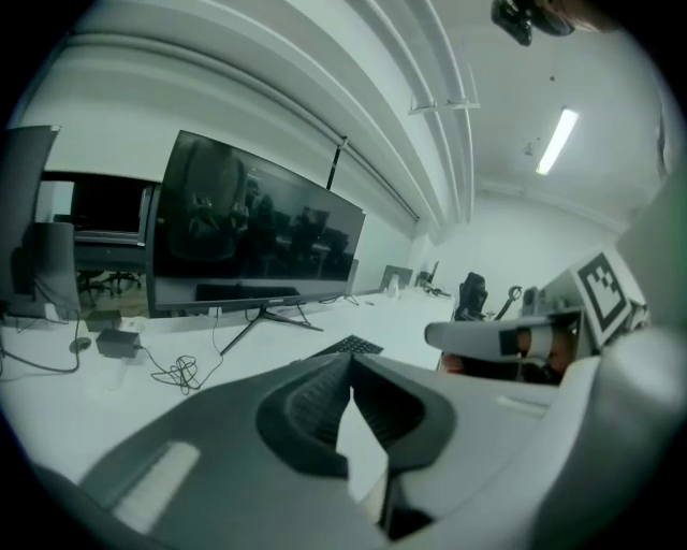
- estimated depth of the spot at <379, 246>: 165.6 cm
- nearest to cam (the spot at <344, 184>|the spot at <253, 196>): the spot at <253, 196>
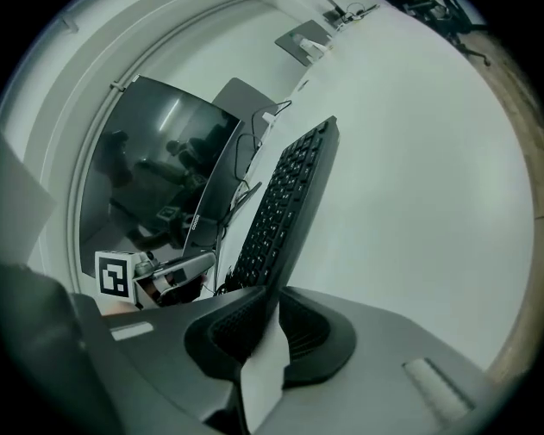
- estimated depth of the spot at <339, 117>: 15.2 cm
- nearest to cam (the spot at <299, 142>|the spot at <222, 256>): the spot at <299, 142>
